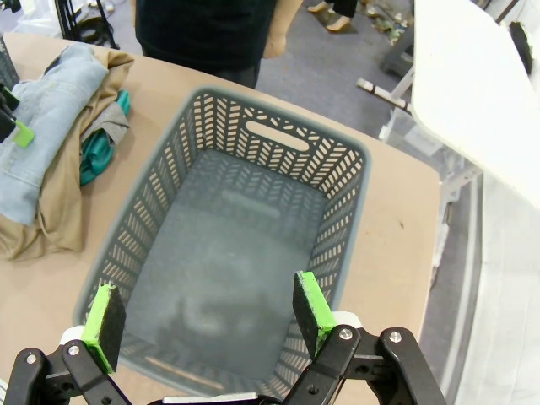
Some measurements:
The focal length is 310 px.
What is the distance between the camera and the surface at (478, 376), in m?
Around 1.047 meters.
Roughly how far is the surface at (407, 194) from the surface at (399, 106) in the actual scene, in m?
Straight line: 1.528 meters.
Let me know whether the surface at (434, 59) is farther from the camera than 0.5 meters. (yes/no)
Yes
Which has more distance from the camera: the surface at (358, 70) or the surface at (407, 194)?
The surface at (358, 70) is deeper.
Which one is closer to the lens, the surface at (393, 299) or the surface at (399, 106), in this image?
The surface at (393, 299) is nearer.
